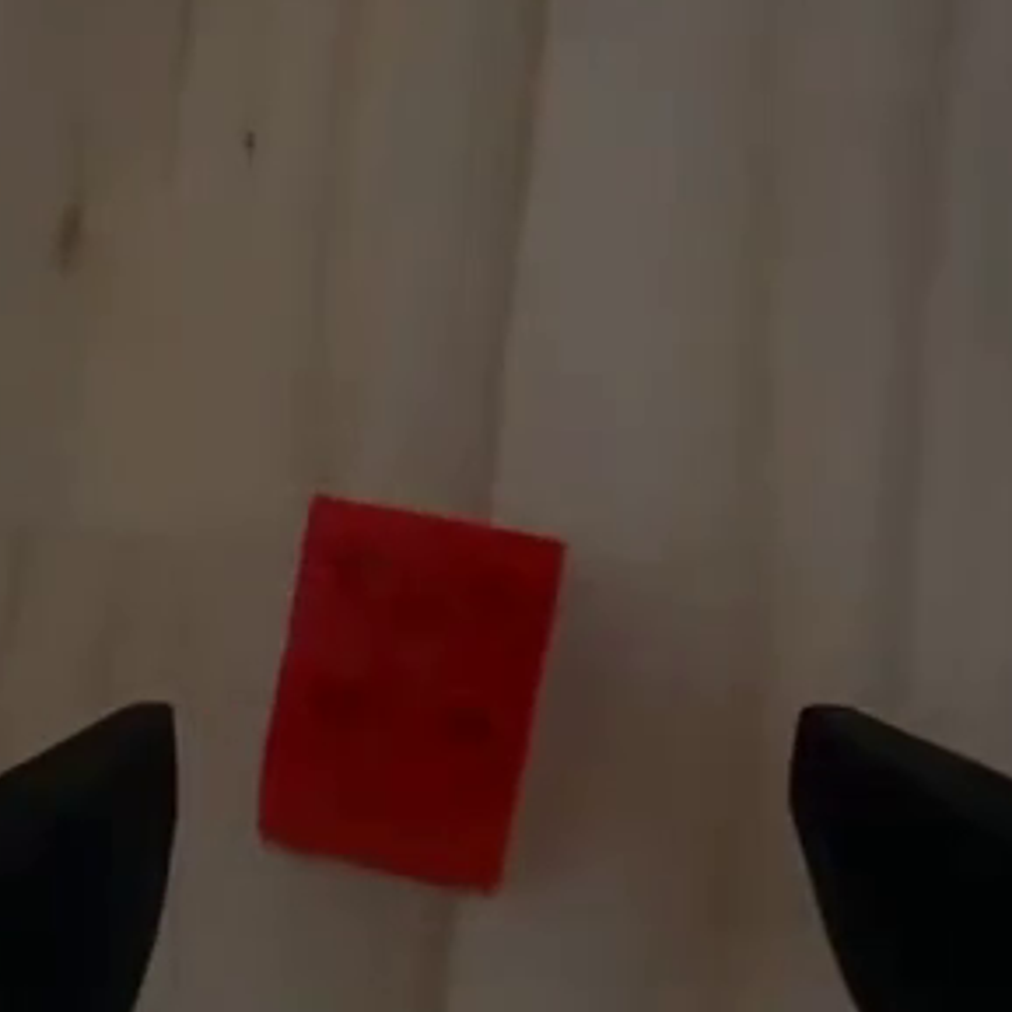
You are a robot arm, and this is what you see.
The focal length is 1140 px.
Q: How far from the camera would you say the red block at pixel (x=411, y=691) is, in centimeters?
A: Roughly 13.6 centimeters
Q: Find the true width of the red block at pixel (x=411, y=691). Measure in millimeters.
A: Roughly 31 millimeters
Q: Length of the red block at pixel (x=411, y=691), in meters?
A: Roughly 0.046 meters
